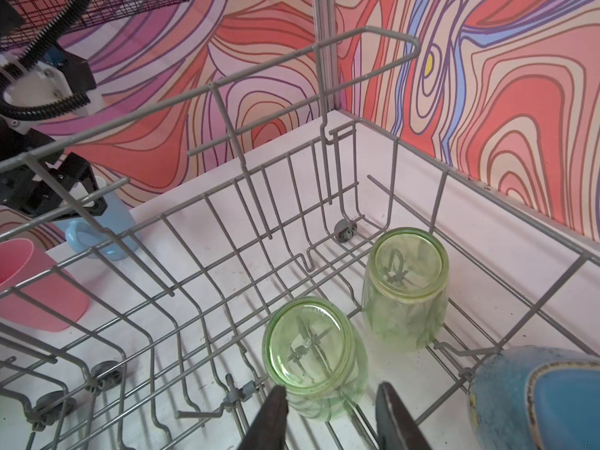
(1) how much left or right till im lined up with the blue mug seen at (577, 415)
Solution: right by 104 mm
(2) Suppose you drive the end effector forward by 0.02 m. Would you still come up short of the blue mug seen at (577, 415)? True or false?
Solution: false
